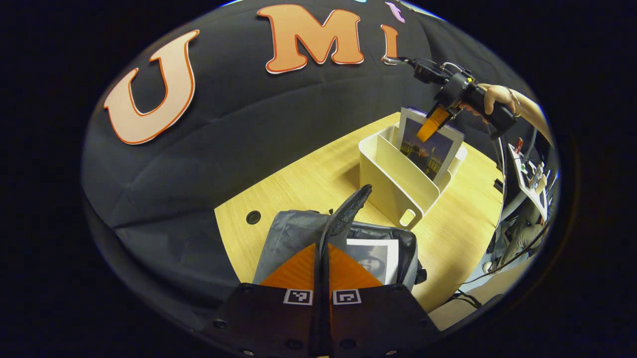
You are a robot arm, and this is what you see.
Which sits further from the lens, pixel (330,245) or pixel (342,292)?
Pixel (330,245), I'd say.
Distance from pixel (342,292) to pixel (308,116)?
I'd say 53.7 cm.
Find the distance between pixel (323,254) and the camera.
11.4 cm.
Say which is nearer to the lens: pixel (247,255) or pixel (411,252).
pixel (411,252)
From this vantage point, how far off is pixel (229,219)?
49.5 cm, roughly.
